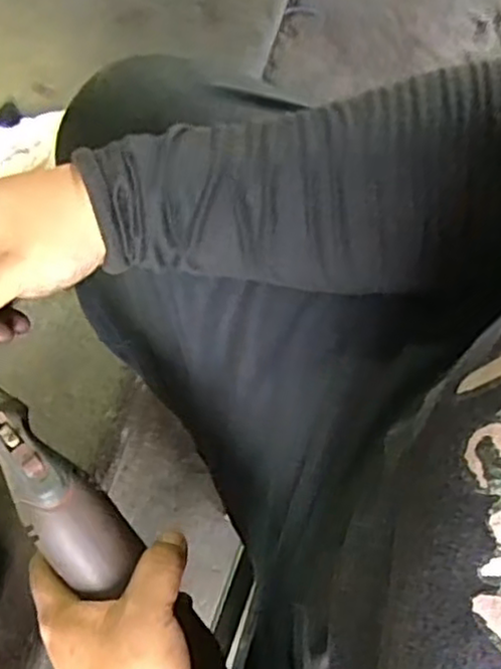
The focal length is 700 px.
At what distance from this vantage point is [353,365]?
380mm

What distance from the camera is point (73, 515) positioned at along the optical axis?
32.0 centimetres

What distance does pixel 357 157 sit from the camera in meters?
0.35

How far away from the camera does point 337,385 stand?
38.5 centimetres

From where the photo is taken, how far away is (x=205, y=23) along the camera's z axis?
751 mm

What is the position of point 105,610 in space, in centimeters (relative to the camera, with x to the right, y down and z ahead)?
(-6.7, 12.9, 30.5)

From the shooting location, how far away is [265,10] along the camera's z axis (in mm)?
764

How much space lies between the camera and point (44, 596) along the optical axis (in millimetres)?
321

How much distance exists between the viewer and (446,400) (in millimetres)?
236

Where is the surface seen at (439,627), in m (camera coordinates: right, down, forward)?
(0.051, 0.080, 0.191)

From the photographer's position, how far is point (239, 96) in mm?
440

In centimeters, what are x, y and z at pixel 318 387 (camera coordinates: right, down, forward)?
(3.3, 3.2, 39.1)
